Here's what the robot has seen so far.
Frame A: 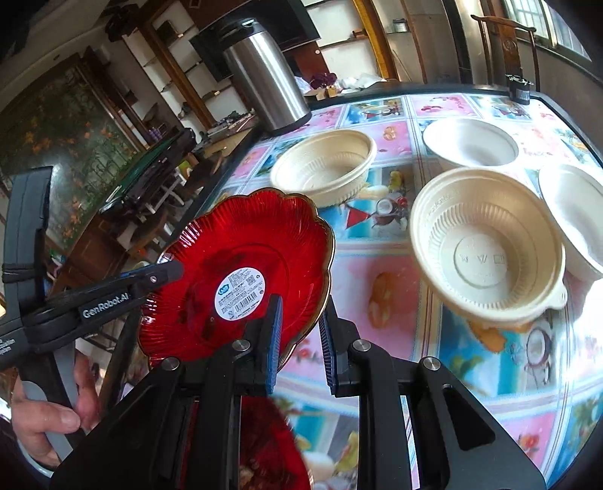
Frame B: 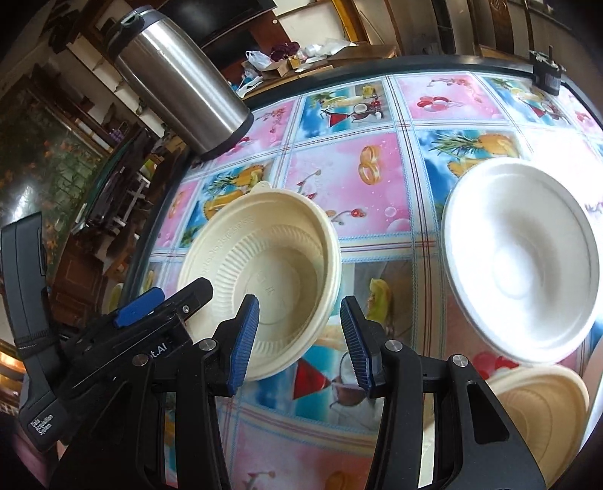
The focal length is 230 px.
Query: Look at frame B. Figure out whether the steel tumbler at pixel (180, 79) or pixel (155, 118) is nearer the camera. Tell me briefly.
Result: the steel tumbler at pixel (180, 79)
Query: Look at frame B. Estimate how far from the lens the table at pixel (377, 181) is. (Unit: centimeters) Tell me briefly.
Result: Maybe 19.4cm.
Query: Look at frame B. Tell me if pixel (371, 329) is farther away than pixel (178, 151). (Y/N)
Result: N
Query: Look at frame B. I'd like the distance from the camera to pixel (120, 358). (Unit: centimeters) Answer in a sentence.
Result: Its depth is about 7.1cm.
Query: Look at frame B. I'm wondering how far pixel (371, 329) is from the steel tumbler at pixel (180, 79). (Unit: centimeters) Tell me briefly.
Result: Looks like 37.2cm.
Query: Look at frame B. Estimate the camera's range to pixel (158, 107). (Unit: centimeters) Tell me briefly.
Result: 27.1cm.
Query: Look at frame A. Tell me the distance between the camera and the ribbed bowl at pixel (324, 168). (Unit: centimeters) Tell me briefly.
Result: Maybe 33.7cm.
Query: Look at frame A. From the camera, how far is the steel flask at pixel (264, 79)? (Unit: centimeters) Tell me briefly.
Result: Around 41.0cm.
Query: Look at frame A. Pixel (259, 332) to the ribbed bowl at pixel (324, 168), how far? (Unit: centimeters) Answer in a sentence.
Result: My estimate is 29.9cm.
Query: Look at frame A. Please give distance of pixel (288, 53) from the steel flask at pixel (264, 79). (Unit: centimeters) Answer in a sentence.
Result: My estimate is 195.9cm.
